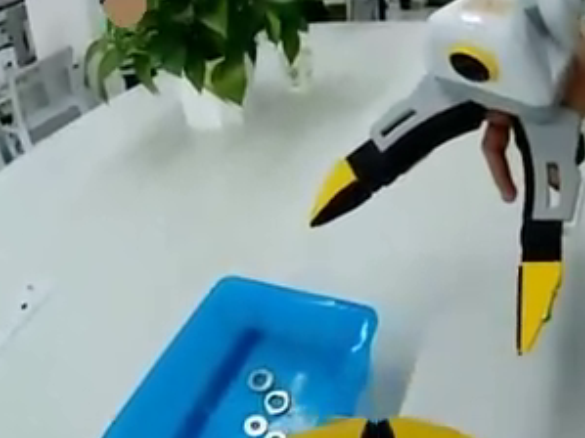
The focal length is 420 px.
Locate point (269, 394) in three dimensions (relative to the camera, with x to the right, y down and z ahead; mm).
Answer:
(-20, 121, 271)

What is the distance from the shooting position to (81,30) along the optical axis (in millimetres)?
2614

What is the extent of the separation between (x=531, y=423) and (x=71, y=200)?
0.66m

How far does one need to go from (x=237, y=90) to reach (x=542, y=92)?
503mm

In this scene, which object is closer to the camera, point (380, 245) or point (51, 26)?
point (380, 245)

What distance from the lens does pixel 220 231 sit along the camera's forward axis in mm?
453

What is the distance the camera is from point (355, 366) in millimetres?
235

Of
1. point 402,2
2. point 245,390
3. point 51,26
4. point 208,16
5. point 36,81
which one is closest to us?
point 245,390

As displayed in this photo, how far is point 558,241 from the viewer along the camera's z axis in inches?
7.40

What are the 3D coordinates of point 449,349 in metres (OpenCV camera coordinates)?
(0.112, 0.096, 0.276)

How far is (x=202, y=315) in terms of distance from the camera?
0.28 metres

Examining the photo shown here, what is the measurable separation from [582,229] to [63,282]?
0.57 meters

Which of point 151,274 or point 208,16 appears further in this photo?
point 208,16

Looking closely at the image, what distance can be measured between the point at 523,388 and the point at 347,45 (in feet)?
3.85

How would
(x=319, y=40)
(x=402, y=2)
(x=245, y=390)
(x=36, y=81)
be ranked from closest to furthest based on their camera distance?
(x=245, y=390) → (x=319, y=40) → (x=36, y=81) → (x=402, y=2)

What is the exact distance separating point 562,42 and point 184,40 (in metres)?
0.53

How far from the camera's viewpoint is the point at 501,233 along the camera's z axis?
371mm

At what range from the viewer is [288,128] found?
0.67 m

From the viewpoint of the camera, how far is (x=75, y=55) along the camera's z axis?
2.72 m

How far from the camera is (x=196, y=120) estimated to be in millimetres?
732

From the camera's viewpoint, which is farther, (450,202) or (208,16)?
(208,16)

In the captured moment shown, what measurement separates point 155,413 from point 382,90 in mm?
706

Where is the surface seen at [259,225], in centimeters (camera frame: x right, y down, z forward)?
(-3.7, 0.7, 45.1)
